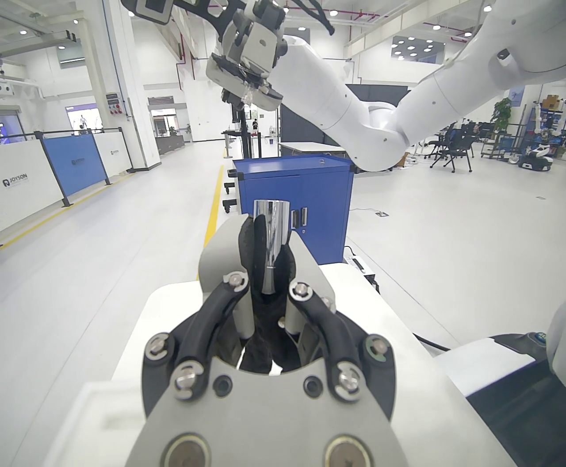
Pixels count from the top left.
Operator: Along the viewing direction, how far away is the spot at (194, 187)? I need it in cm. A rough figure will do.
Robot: 383 cm
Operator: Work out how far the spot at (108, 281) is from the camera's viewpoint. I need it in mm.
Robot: 1555 mm
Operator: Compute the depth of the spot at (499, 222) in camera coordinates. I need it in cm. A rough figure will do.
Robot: 216 cm
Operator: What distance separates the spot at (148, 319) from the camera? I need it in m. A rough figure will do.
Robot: 0.50 m
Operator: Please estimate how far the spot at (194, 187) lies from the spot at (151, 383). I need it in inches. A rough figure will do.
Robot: 162 in
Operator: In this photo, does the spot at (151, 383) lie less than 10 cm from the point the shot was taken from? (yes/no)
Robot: Yes
